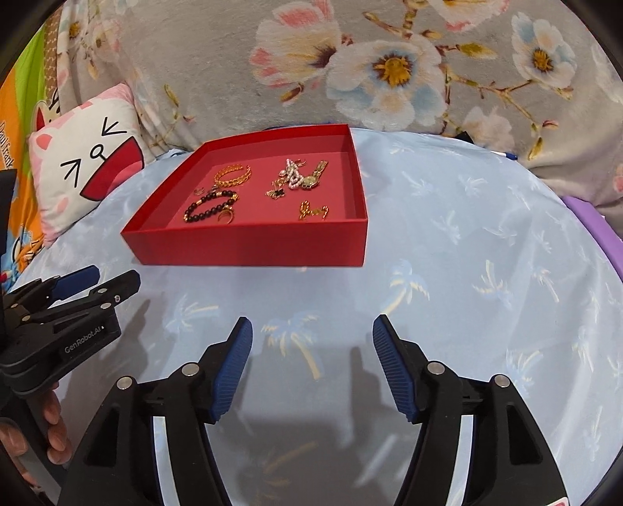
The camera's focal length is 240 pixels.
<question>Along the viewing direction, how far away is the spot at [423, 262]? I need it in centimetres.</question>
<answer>Around 19.6 cm</answer>
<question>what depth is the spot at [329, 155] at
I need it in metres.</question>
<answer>Around 0.345 m</answer>
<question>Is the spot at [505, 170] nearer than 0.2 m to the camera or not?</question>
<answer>Nope</answer>
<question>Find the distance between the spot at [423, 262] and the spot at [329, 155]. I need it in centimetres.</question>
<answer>Around 23.4 cm</answer>
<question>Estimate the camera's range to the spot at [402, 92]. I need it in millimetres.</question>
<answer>Around 334 mm</answer>
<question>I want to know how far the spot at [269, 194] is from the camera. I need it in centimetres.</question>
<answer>Around 28.5 cm</answer>
